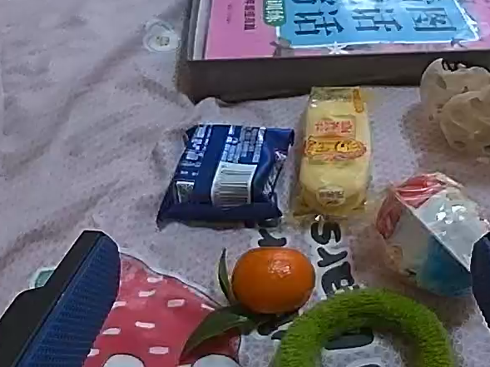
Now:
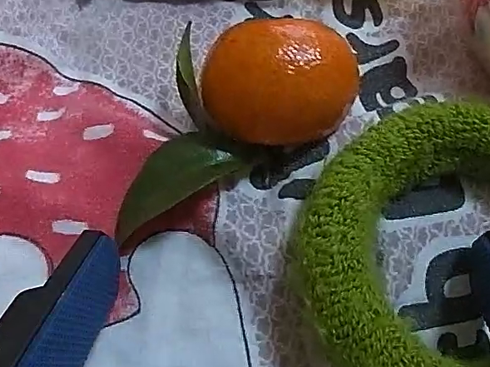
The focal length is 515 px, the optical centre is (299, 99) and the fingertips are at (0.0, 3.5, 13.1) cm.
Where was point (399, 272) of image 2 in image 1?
out of view
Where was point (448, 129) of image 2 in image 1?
[357, 304]
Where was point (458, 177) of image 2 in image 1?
[370, 328]
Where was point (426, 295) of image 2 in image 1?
out of view
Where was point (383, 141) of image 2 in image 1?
[320, 310]
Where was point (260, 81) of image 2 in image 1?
[261, 281]
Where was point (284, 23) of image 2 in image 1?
[275, 250]
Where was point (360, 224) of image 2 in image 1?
[305, 348]
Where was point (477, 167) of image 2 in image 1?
[375, 323]
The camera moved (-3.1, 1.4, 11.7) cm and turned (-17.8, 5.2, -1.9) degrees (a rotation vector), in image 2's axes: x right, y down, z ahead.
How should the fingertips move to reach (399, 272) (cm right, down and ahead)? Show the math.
Same point in image 1: out of view, so can't triangulate
Depth by eye ≈ 11.2 cm
Right of the camera ≈ 2.3 cm
Down from the camera ≈ 4.0 cm
Offset = (right, down, depth) - fingertips = (2.3, 4.0, 11.2) - (0.0, 3.5, 13.1) = (2.3, 0.5, -1.9) cm
Would the fingertips close on that exact spot? maybe
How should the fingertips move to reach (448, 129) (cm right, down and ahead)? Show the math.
Same point in image 1: (357, 304)
Lens distortion: noticeable, but triangulation still works here
With the camera's turn undone = (357, 304) rotated by (17.8, -5.2, 1.9) degrees = (304, 134)
Parallax in x = 304 - 448 = -144 px
Pixels from centre = 304 - 299 = 5 px
Depth = (focal length × move right - pixels from centre × move ahead) / parallax = (515 × (-3.1) - 5 × 11.7) / (-144) = (-1596.5 - 58.5) / (-144) = -1655 / (-144) = 11.5 cm
Right of the camera = (x - centre x) × depth / focal length = (448 - 299) × 11.5 / 515 = 3.3 cm
Down from the camera = (y - centre y) × depth / focal length = (129 - 99) × 11.5 / 515 = 0.7 cm
Offset = (right, down, depth) - fingertips = (3.3, 0.7, 11.5) - (0.0, 3.5, 13.1) = (3.3, -2.8, -1.6) cm
Would the fingertips close on that exact spot? no
